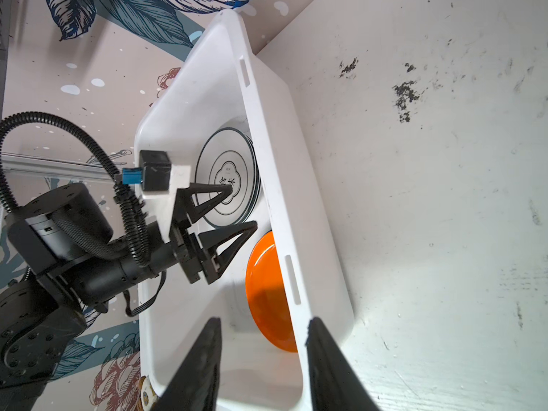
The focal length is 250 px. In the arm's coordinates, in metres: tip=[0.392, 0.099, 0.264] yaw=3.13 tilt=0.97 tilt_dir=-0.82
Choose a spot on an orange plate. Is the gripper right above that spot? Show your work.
Orange plate: at (266, 295)
Spot straight below the gripper: (419, 268)
Error right in the picture ≈ -0.206 m
Error up in the picture ≈ -0.052 m
Picture right, in the arm's axes = (cos(yaw), sin(yaw)) = (cos(3.13), sin(3.13)) = (-1.000, 0.012)
Picture up, in the arm's axes = (-sin(yaw), cos(yaw)) = (-0.012, -1.000)
Move = error right × picture right + error up × picture up = -0.206 × (-1.000, 0.012) + (-0.052) × (-0.012, -1.000) = (0.207, 0.050) m
New position = tip + move = (0.392, 0.099) + (0.207, 0.050) = (0.599, 0.149) m
Distance to move = √(0.207² + 0.050²) = 0.213 m
Lined up (within 0.02 m)? 0.213 ≥ 0.02, so no
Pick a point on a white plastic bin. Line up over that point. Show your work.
White plastic bin: at (225, 86)
Spot straight below the gripper: (419, 268)
Error right in the picture ≈ -0.241 m
Error up in the picture ≈ 0.267 m
Picture right, in the arm's axes = (cos(yaw), sin(yaw)) = (cos(3.13), sin(3.13)) = (-1.000, 0.012)
Picture up, in the arm's axes = (-sin(yaw), cos(yaw)) = (-0.012, -1.000)
Move = error right × picture right + error up × picture up = -0.241 × (-1.000, 0.012) + 0.267 × (-0.012, -1.000) = (0.238, -0.270) m
New position = tip + move = (0.392, 0.099) + (0.238, -0.270) = (0.630, -0.171) m
Distance to move = √(0.238² + (-0.270)²) = 0.360 m
Lined up already (within 0.02 m)? 0.360 ≥ 0.02, so no
